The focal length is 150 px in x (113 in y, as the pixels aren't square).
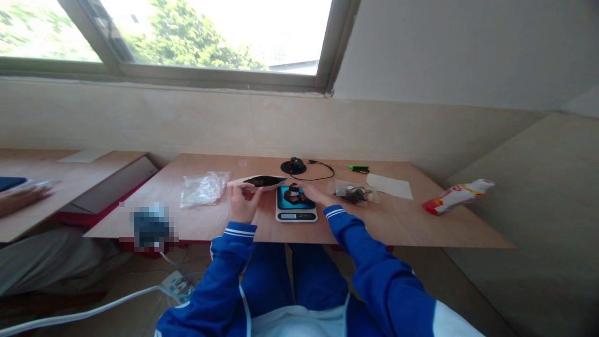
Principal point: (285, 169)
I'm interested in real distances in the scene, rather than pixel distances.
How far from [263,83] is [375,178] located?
0.684 meters

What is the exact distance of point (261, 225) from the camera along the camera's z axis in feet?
1.510

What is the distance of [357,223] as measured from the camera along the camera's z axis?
35.9 cm

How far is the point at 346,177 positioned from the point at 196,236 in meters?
0.611

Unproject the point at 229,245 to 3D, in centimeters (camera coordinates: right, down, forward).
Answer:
(-10.6, 19.0, 28.1)

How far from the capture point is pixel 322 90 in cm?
54.4

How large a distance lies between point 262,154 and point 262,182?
289mm

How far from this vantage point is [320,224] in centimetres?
46.9

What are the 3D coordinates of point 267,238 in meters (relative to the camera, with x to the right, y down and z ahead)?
(-0.052, 0.261, 0.423)

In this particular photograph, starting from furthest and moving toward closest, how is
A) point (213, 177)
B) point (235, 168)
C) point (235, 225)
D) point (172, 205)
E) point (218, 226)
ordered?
point (235, 168) → point (213, 177) → point (172, 205) → point (218, 226) → point (235, 225)

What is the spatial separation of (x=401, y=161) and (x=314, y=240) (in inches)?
27.79

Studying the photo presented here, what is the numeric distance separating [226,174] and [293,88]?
517 millimetres

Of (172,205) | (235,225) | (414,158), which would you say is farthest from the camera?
(414,158)

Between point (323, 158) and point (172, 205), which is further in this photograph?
point (323, 158)

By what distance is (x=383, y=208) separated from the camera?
53.9 centimetres

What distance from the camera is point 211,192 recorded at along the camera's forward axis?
538 millimetres

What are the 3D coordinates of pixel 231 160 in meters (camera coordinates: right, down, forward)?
(-0.271, -0.061, 0.737)

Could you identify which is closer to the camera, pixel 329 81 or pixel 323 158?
pixel 329 81

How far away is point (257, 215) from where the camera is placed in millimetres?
489

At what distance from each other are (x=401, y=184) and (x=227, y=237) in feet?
2.358

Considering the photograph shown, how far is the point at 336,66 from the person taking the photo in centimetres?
49.0

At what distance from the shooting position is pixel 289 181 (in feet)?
2.003

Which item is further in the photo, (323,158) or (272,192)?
(323,158)
